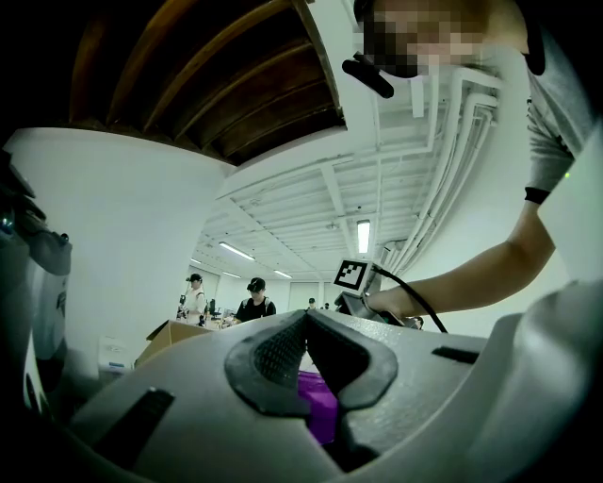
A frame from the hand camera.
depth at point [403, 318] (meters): 0.18
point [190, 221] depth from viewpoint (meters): 1.16
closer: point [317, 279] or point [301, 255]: point [301, 255]
